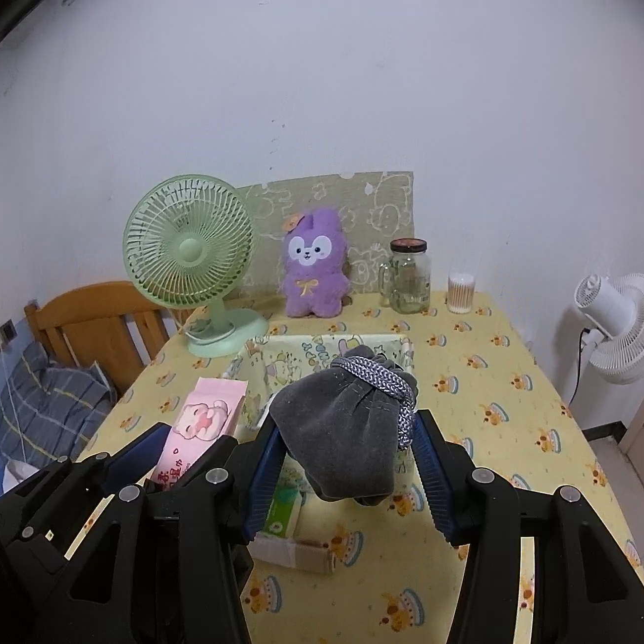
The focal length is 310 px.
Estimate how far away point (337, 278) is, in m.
0.600
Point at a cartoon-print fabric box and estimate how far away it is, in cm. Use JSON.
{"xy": [270, 363], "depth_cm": 37.9}
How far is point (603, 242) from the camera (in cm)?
59.0
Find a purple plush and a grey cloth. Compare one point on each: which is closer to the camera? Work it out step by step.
Purple plush: pixel (314, 246), depth ≈ 58.2 cm
Grey cloth: pixel (339, 425), depth ≈ 10.1 cm
Depths: 10.1 < 58.2
Closer to the camera: grey cloth
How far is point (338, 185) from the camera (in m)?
0.591
